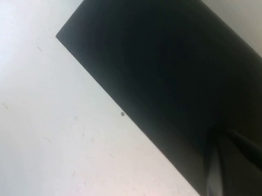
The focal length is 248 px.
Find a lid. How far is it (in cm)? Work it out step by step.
Location: (164, 73)
Edge pixels: (126, 114), (225, 23)
Size in the image = sqrt((225 - 126)^2 + (114 - 23)^2) = 134 px
Actual size: about 9.5 cm
Depth = focal length * actual size / size in the image = 248 * 9.5 / 134 = 17.6 cm
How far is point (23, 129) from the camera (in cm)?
26.4
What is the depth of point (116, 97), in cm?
20.0
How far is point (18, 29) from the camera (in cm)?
24.3
